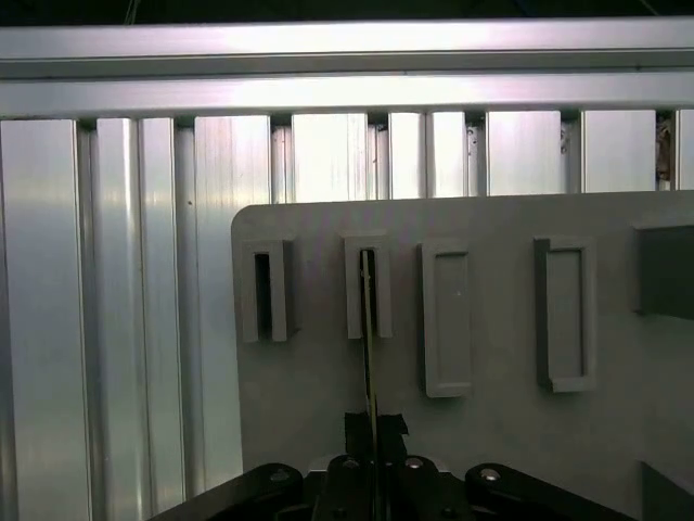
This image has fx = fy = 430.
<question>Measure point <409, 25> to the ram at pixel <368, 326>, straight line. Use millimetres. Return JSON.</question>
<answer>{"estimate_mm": 122}</answer>
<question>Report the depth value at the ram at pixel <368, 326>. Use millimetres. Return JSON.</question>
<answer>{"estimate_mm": 153}</answer>
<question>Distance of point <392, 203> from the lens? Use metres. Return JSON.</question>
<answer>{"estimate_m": 0.168}</answer>
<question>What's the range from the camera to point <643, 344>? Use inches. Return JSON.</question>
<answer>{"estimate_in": 6.7}</answer>
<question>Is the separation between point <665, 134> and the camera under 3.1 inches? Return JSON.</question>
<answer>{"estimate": false}</answer>
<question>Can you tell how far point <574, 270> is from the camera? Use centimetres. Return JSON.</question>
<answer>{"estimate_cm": 16.1}</answer>
